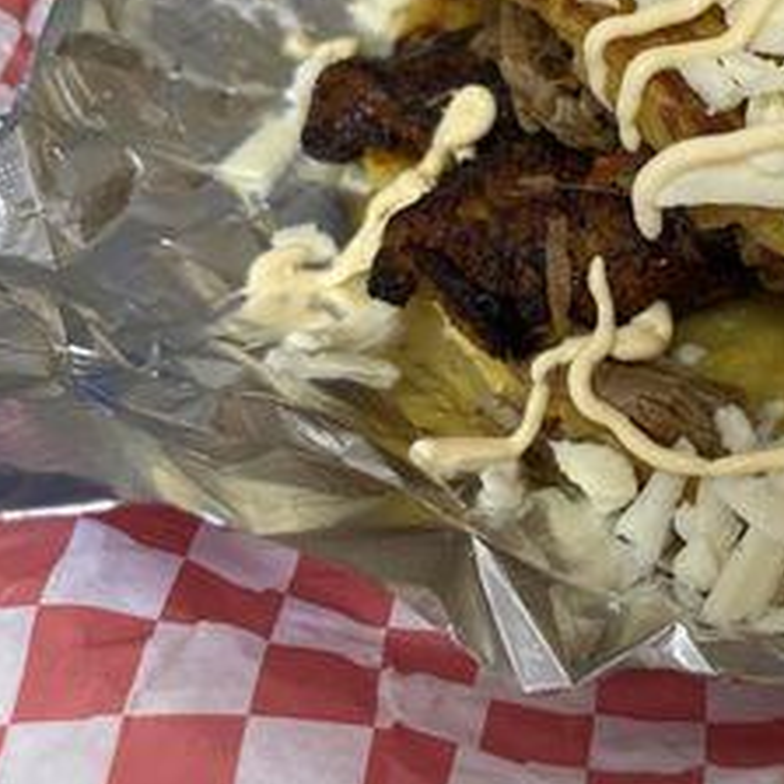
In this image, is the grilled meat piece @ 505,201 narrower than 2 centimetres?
No
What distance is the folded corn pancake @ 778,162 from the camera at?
Its depth is about 39.6 centimetres.
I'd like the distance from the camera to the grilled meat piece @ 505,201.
It's 44.1 centimetres away.
